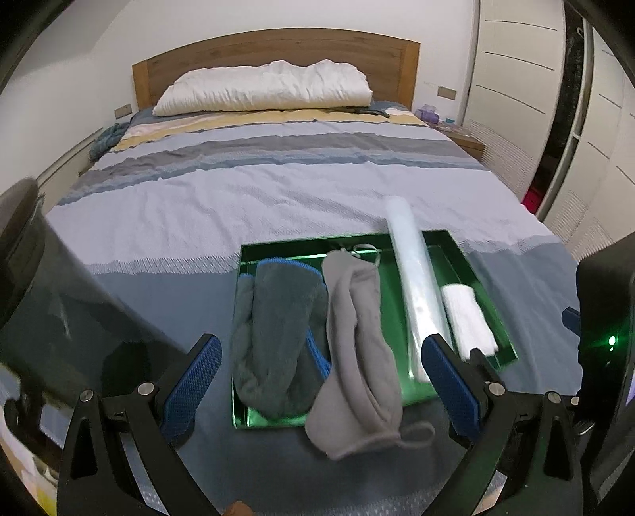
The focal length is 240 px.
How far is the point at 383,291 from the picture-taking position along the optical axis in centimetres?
29.9

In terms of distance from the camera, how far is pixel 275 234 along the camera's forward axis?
1.201ft

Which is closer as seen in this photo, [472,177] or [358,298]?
[358,298]

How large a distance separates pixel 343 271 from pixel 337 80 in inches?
40.24

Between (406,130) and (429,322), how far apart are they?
873 mm

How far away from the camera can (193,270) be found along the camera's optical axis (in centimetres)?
30.7

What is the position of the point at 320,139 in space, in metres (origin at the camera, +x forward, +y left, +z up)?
(0.686, -0.006, 0.394)

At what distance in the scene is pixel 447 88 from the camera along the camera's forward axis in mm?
1234

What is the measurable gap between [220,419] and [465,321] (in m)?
0.289

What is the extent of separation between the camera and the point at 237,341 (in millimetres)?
209

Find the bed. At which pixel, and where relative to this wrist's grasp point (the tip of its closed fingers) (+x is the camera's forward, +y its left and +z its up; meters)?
[278, 187], offset (0.334, 0.079, 0.195)

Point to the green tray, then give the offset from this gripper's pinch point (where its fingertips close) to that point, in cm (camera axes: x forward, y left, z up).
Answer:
(453, 242), offset (21.3, -20.8, 7.5)

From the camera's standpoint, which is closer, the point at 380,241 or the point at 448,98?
the point at 380,241

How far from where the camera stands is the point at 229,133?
2.452 feet

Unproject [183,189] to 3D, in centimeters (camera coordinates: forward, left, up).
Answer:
(45.6, 29.2, 17.1)

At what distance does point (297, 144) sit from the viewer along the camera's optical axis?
650mm

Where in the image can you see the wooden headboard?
(278,44)

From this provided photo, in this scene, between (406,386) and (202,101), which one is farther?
(202,101)

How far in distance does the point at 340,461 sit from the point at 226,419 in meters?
0.112

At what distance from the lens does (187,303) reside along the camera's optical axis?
27.3 cm
